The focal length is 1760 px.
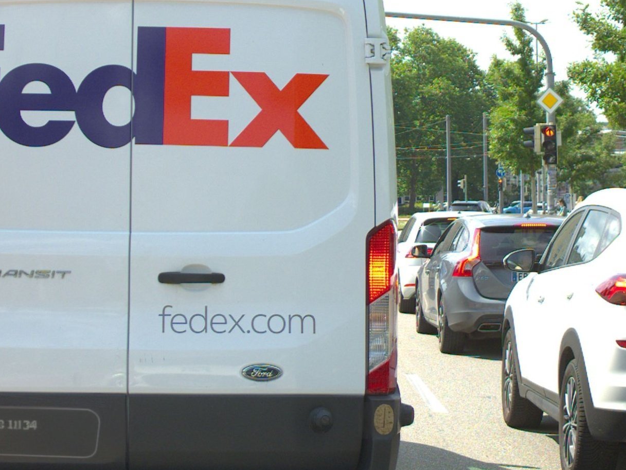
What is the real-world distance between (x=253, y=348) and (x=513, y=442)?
5.77 m

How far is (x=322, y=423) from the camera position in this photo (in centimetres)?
615

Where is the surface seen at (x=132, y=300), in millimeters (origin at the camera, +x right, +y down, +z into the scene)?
(-635, 228, 6190)

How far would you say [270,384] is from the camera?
6194 mm

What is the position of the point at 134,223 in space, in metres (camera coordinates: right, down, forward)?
(-0.63, -0.04, 6.22)

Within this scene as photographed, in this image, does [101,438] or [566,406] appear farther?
[566,406]

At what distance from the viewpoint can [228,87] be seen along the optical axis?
6297mm

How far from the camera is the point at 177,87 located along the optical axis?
6.30m

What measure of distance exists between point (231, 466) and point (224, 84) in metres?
1.34

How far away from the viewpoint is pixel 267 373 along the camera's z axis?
20.4 feet

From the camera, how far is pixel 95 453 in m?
6.26

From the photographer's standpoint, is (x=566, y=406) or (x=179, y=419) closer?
(x=179, y=419)

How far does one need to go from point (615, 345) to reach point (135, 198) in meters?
3.76

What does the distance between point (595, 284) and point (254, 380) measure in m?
4.10

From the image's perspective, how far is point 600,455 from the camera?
9.39 metres

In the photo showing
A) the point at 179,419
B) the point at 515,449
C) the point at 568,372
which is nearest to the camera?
the point at 179,419

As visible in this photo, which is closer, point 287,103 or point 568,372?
point 287,103

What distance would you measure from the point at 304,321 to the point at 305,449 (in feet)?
1.47

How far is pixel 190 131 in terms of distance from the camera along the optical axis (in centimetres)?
628

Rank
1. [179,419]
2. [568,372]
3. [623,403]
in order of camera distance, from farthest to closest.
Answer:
[568,372] > [623,403] > [179,419]

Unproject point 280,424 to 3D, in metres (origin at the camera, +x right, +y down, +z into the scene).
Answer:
(-0.12, 0.66, 6.18)

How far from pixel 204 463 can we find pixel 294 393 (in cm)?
40

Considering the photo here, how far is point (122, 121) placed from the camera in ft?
20.5
